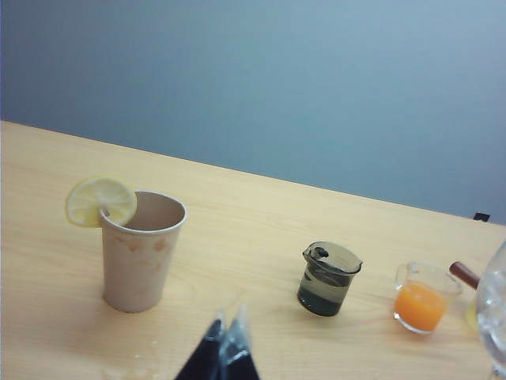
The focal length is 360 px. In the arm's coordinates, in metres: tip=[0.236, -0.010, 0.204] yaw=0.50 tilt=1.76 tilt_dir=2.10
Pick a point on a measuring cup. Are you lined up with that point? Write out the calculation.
Measuring cup: at (328, 277)
Where the gripper would land if lowered straight down: below the picture
Offset right in the picture: about 0.103 m
Offset up in the picture: about 0.246 m
Picture right, in the arm's axes = (cos(yaw), sin(yaw)) = (cos(0.50), sin(0.50)) = (0.878, 0.479)
Picture up, in the arm's axes = (-sin(yaw), cos(yaw)) = (-0.479, 0.878)
Move = offset right * picture right + offset up * picture up = 0.103 * (0.878, 0.479) + 0.246 * (-0.479, 0.878) = (-0.027, 0.265) m
New position = tip + move = (0.236, -0.010) + (-0.027, 0.265) = (0.209, 0.255) m
Distance to move = sqrt((-0.027)^2 + 0.265^2) = 0.266 m
Lined up (within 0.02 m)? 0.266 >= 0.02, so no
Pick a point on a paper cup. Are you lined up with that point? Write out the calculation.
Paper cup: at (141, 250)
Where the gripper would land if lowered straight down: below the picture
Offset right in the picture: about -0.074 m
Offset up in the picture: about 0.188 m
Picture right, in the arm's axes = (cos(yaw), sin(yaw)) = (cos(0.50), sin(0.50)) = (0.878, 0.479)
Picture up, in the arm's axes = (-sin(yaw), cos(yaw)) = (-0.479, 0.878)
Move = offset right * picture right + offset up * picture up = -0.074 * (0.878, 0.479) + 0.188 * (-0.479, 0.878) = (-0.155, 0.130) m
New position = tip + move = (0.236, -0.010) + (-0.155, 0.130) = (0.081, 0.120) m
Distance to move = sqrt((-0.155)^2 + 0.130^2) = 0.202 m
Lined up (within 0.02 m)? 0.202 >= 0.02, so no
